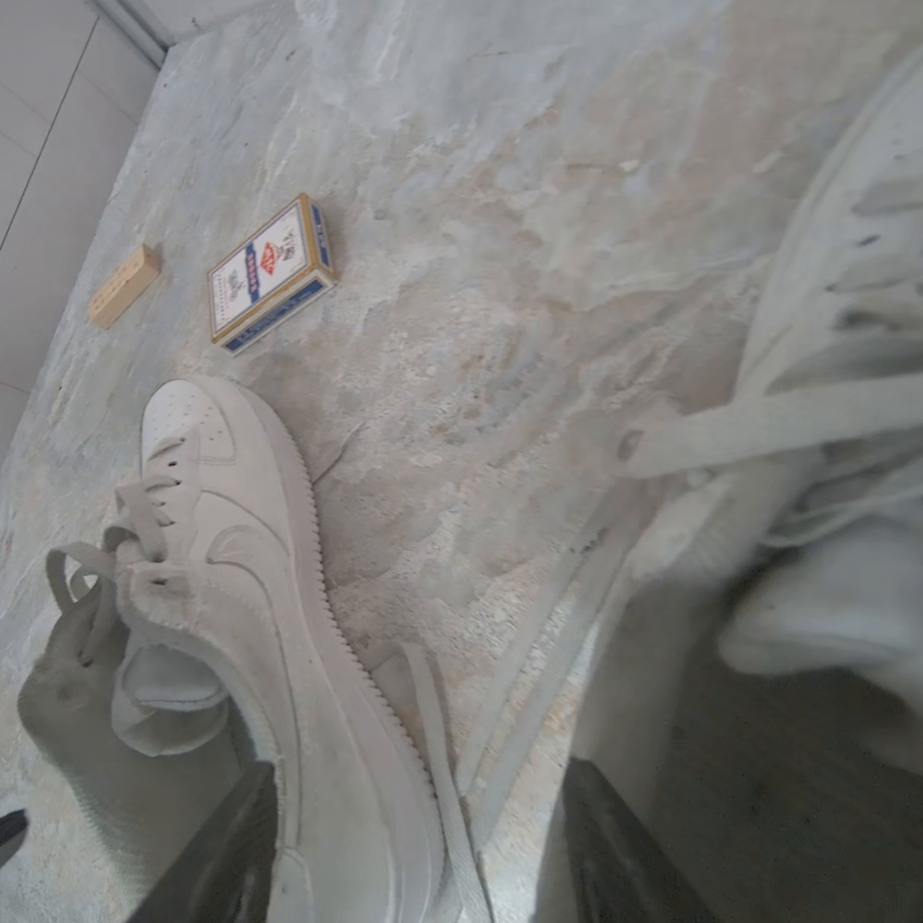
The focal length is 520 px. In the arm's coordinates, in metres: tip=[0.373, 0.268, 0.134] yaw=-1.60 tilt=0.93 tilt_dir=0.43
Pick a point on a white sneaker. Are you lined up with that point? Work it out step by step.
White sneaker: pixel (377, 844)
Going straight down, the gripper lands at: (580, 739)
Gap right in the image ≈ -0.060 m
Gap up in the image ≈ -0.030 m
Image right, in the arm's axes = (cos(yaw), sin(yaw)) = (cos(-1.60), sin(-1.60)) = (-0.029, -1.000)
Image up, in the arm's axes = (-sin(yaw), cos(yaw)) = (1.000, -0.029)
Move = gap right × image right + gap up × image up = -0.060 × (-0.029, -1.000) + (-0.030) × (1.000, -0.029) = (-0.028, 0.061) m
Target = tip + move = (0.373, 0.268) + (-0.028, 0.061) = (0.345, 0.329) m
Distance to move = √((-0.028)² + 0.061²) = 0.067 m
Lined up (within 0.02 m)? 0.067 ≥ 0.02, so no
